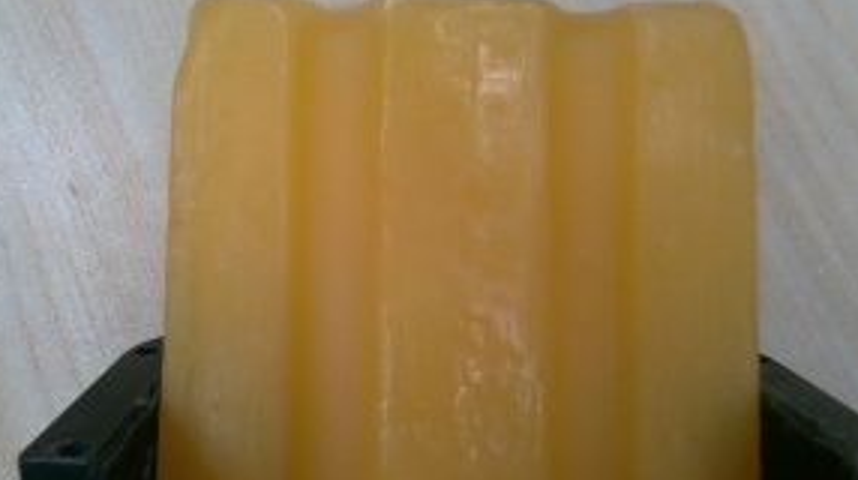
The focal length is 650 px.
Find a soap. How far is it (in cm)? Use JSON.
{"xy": [460, 334], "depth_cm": 6.8}
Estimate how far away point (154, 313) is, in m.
0.109
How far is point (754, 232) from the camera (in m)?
0.070
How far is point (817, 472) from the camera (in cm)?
6.7
